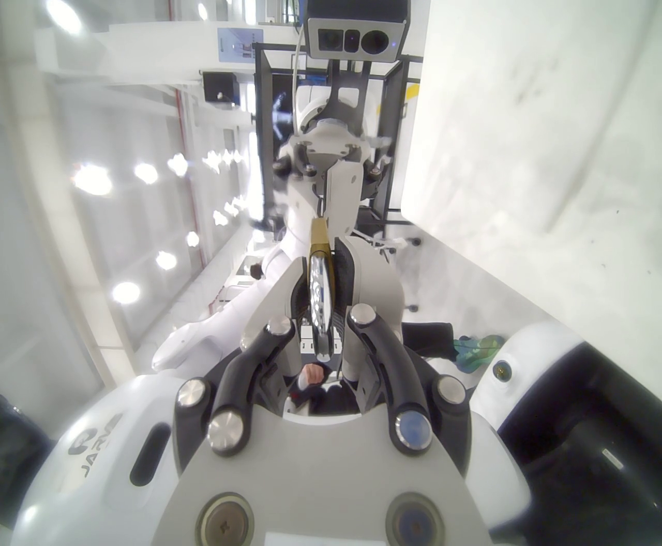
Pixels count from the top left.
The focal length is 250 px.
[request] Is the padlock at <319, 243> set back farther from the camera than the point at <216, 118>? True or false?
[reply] false
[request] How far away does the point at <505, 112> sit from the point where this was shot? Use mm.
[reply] Maybe 290 millimetres.
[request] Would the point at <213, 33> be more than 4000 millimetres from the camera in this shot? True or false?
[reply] false
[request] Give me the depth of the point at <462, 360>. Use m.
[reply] Looks like 1.052 metres.
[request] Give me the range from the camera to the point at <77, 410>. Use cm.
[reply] 307.5 centimetres or so.
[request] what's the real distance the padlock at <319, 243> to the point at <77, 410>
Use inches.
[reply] It's about 198.4 inches.
